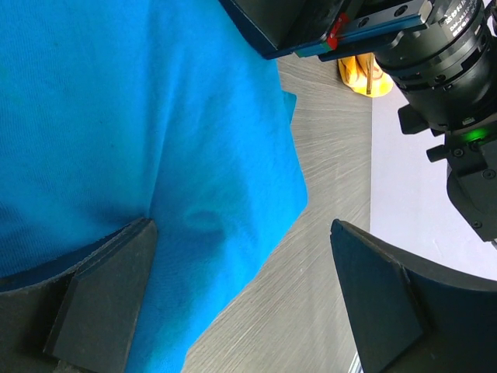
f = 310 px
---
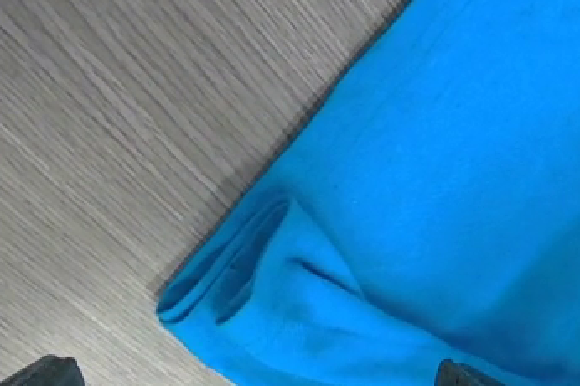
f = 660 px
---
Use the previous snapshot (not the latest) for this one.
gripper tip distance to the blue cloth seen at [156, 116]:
0.064 metres
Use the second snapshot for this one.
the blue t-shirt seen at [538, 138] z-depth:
0.276 metres
